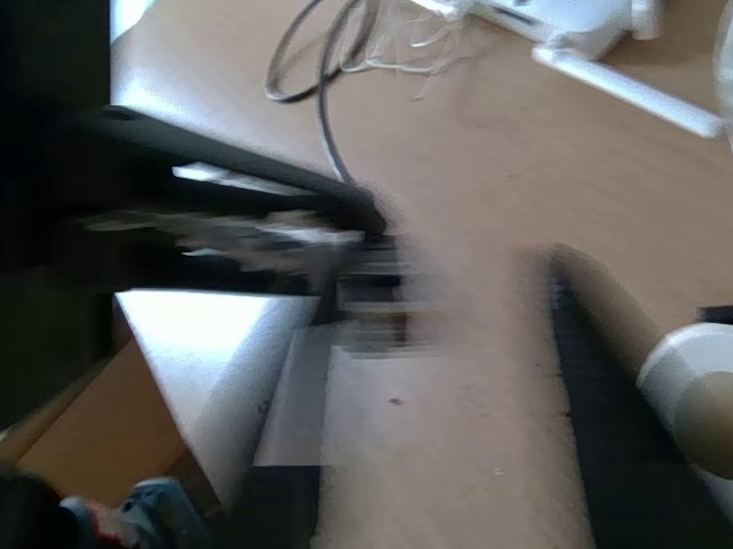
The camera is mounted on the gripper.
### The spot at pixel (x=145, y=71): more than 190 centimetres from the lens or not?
nope

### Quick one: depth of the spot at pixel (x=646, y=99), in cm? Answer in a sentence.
From where the picture was taken, the spot at pixel (x=646, y=99) is about 41.9 centimetres away.

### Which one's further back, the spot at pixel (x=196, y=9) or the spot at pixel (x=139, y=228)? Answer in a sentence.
Depth comparison of the spot at pixel (x=196, y=9) and the spot at pixel (x=139, y=228): the farther is the spot at pixel (x=196, y=9).

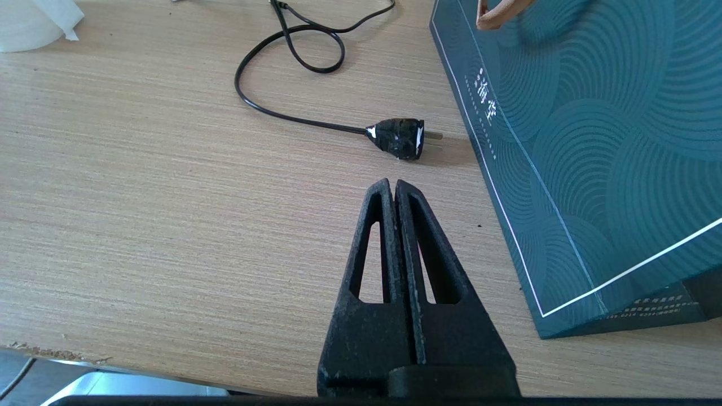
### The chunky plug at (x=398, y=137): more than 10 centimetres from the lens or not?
yep

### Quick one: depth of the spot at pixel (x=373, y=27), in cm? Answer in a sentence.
From where the picture was taken, the spot at pixel (x=373, y=27) is about 35.4 centimetres away.

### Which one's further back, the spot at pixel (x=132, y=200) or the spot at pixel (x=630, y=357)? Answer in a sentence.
Depth comparison of the spot at pixel (x=132, y=200) and the spot at pixel (x=630, y=357): the farther is the spot at pixel (x=132, y=200).

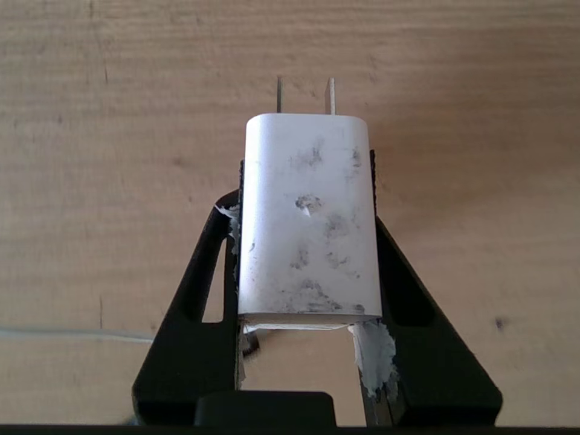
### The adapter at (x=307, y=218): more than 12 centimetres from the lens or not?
nope

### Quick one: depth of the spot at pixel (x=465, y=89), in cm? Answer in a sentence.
From where the picture was taken, the spot at pixel (x=465, y=89) is about 15.3 centimetres away.

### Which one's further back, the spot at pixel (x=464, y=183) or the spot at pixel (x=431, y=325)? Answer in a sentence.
Depth comparison of the spot at pixel (x=464, y=183) and the spot at pixel (x=431, y=325): the farther is the spot at pixel (x=464, y=183).

